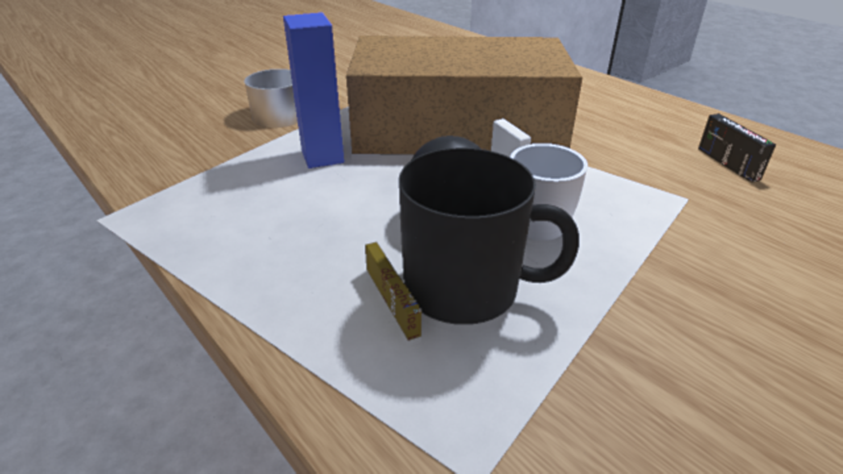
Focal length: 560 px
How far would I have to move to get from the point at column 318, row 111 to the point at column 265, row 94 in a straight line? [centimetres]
10.8
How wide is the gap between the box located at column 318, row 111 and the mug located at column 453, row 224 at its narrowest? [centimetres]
15.4
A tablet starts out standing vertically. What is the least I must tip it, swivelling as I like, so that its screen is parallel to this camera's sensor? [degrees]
36
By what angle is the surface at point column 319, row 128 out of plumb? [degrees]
0
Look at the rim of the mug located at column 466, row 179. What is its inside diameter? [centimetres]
7.8
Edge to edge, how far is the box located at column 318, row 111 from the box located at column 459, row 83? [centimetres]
1.1
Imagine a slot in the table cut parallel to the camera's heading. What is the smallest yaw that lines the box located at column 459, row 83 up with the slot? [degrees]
89
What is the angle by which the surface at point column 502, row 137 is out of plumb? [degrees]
1
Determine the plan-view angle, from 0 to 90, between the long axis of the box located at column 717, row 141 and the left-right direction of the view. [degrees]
71
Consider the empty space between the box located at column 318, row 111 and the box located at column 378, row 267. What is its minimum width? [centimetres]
15.5
